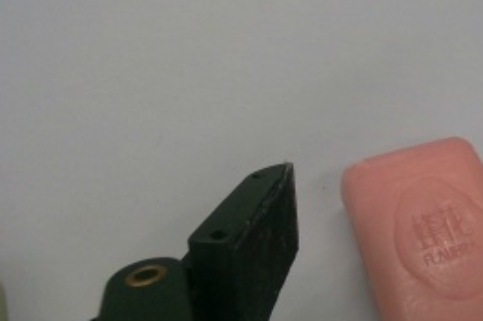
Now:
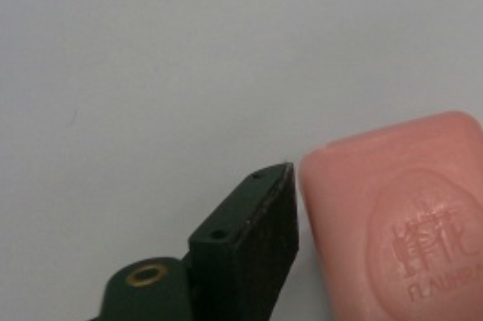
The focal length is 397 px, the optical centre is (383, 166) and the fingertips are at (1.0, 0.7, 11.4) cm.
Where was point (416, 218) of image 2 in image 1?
[428, 211]
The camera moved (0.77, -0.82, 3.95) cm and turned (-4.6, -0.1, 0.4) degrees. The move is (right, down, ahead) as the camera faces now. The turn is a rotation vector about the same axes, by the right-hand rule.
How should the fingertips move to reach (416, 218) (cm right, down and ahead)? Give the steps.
In image 1: (428, 211)
Lens distortion: small
With the camera's turn undone = (428, 211) rotated by (4.6, 0.1, -0.4) degrees = (429, 179)
Parallax in y = 179 − 218 = -39 px
Pixels from centre = 179 − 166 = 13 px
Depth = (focal length × move down − pixels from centre × move ahead) ÷ parallax = (397 × (-0.82) − 13 × 3.95) ÷ (-39) = (-325.54 − 51.35) ÷ (-39) = -376.89 ÷ (-39) = 9.7 cm
Right of the camera = (x − centre x) × depth ÷ focal length = (416 − 383) × 9.7 ÷ 397 = 0.8 cm
Down from the camera = (y − centre y) × depth ÷ focal length = (218 − 166) × 9.7 ÷ 397 = 1.3 cm
From the fingertips = (right, down, depth) − fingertips = (0.8, 1.3, 9.7) − (1.0, 0.7, 11.4) = (-0.2, 0.6, -1.7) cm
If I closed now, would that point be between the fingertips? yes
